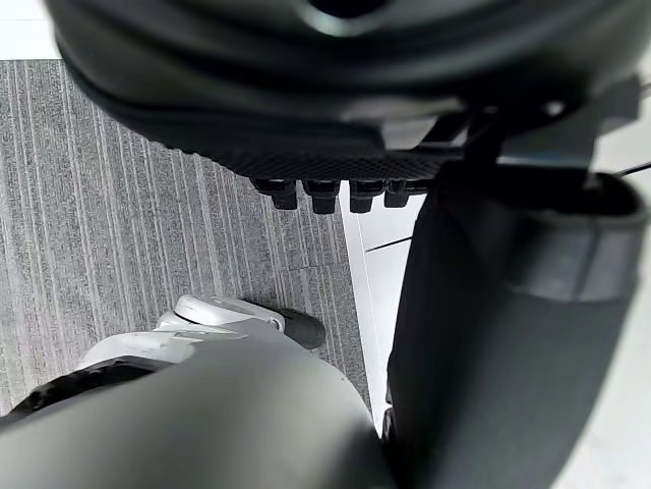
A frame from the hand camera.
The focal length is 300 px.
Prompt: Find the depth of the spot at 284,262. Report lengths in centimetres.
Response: Somewhere near 62.3 cm.

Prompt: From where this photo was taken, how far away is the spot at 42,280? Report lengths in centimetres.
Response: I'd estimate 48.6 cm.

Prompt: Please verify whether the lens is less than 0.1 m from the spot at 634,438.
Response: no

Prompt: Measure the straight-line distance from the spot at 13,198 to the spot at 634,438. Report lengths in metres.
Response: Around 0.806 m.

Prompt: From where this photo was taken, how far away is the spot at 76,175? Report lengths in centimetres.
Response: That's 52.0 cm.

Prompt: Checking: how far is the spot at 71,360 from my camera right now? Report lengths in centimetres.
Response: It's about 49.3 cm away.

